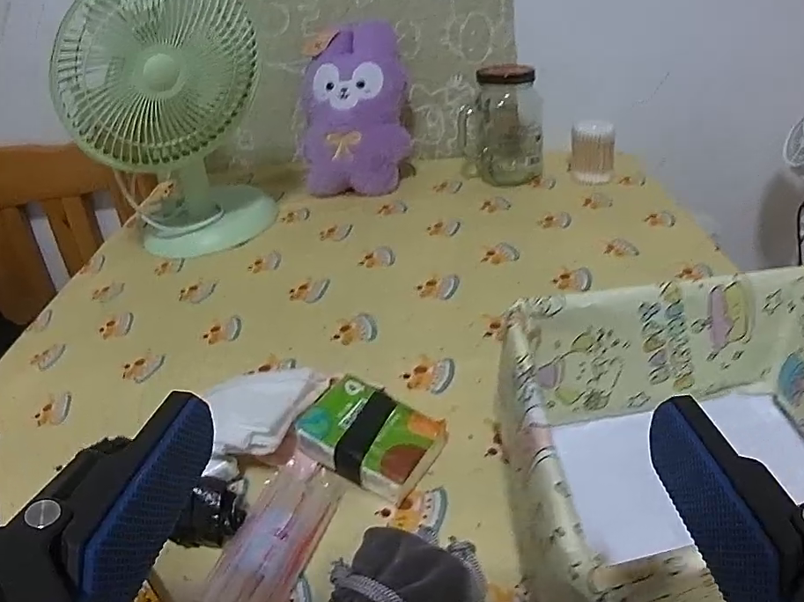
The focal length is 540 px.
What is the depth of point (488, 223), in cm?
57.7
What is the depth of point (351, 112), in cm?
63.6
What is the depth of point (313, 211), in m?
0.642
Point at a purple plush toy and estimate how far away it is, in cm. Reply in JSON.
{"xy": [354, 84], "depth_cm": 64.0}
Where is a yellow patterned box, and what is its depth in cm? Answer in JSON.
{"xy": [779, 334], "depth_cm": 28.0}
